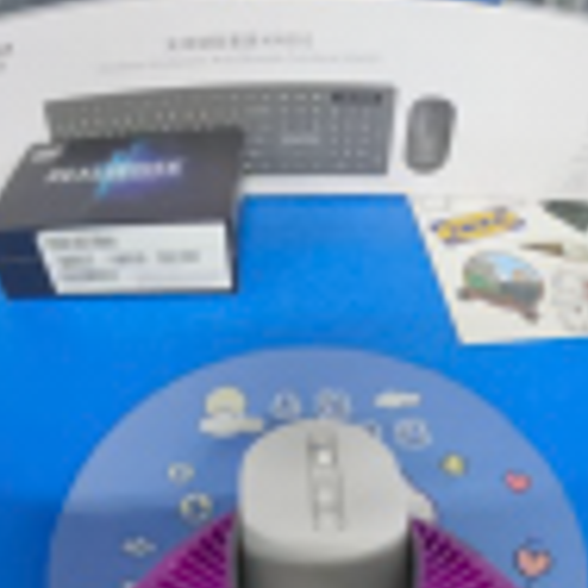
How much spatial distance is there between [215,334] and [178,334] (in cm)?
2.0

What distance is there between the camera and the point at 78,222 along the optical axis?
0.264 meters

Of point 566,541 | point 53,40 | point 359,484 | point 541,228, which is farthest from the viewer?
point 541,228

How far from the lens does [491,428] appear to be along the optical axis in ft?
0.751

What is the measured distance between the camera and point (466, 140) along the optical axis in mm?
330

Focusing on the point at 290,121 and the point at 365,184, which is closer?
the point at 290,121

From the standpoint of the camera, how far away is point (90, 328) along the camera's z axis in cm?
28.0

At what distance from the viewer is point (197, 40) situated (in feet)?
0.937

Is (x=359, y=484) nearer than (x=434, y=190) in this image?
Yes

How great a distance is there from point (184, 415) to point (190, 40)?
8.04 inches

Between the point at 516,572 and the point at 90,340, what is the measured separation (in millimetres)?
230

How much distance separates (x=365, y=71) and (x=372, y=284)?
125mm

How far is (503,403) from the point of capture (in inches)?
9.60

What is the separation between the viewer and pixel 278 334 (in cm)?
27.6

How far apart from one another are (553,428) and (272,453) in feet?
0.505

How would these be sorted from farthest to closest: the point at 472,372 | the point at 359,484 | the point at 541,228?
1. the point at 541,228
2. the point at 472,372
3. the point at 359,484

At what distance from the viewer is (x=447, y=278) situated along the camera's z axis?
304 millimetres

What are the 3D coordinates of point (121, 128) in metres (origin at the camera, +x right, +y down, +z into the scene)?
(-0.108, -0.104, 0.320)

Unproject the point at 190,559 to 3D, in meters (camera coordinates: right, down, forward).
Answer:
(-0.026, 0.065, 0.121)

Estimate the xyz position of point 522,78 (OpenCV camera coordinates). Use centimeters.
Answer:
(13.9, -13.4, 29.8)

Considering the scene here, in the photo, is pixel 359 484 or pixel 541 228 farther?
pixel 541 228

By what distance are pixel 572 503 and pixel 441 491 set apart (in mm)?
62

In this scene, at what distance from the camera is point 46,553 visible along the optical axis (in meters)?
0.190
